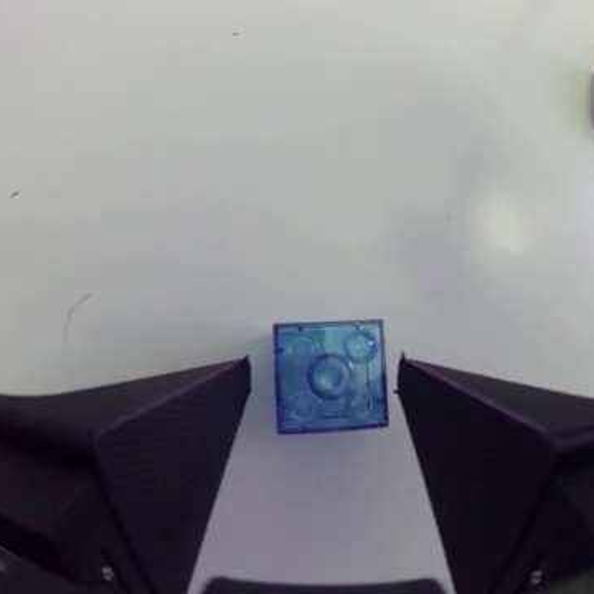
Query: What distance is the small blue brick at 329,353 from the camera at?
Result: Close to 11 centimeters.
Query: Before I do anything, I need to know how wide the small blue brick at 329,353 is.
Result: Probably around 3 centimeters.
